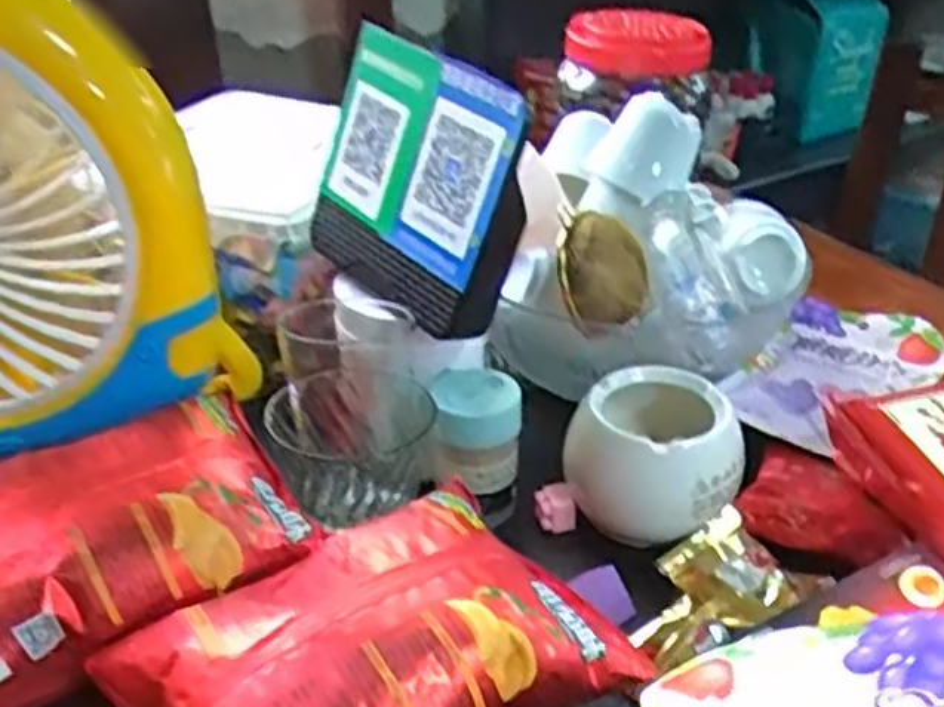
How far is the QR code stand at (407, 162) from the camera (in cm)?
49.2
